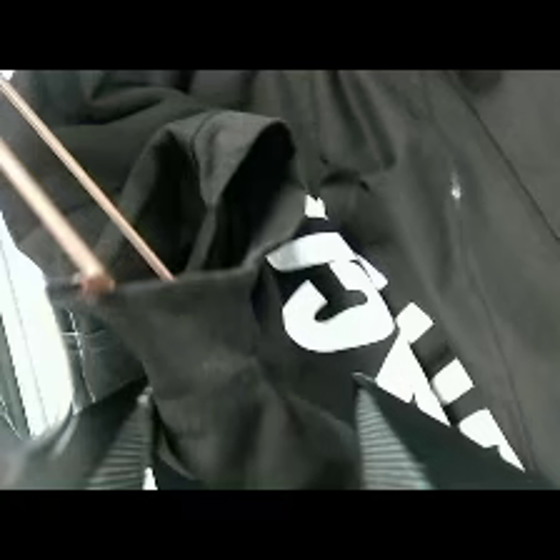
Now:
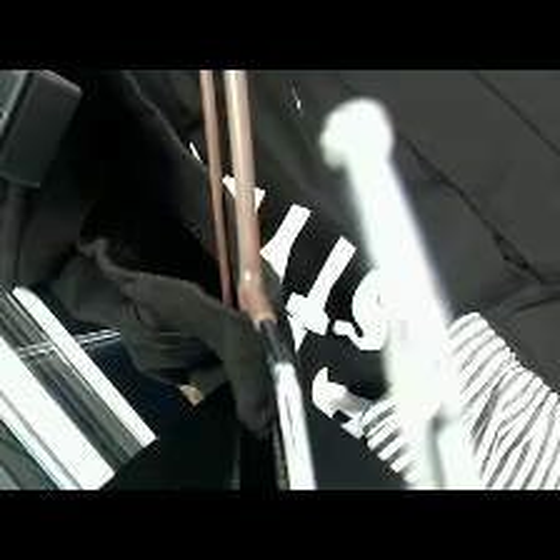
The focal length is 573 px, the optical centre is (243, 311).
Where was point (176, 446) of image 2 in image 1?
on the gripper
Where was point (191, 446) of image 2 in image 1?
on the gripper
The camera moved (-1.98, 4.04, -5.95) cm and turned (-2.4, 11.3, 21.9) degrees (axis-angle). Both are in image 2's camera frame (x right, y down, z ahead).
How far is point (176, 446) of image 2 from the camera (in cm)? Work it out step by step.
Same point in image 1: it moves with the camera, so can't triangulate
Depth by eye ≈ 13.9 cm
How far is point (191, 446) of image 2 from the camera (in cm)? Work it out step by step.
Same point in image 1: it moves with the camera, so can't triangulate
Depth by eye ≈ 13.9 cm
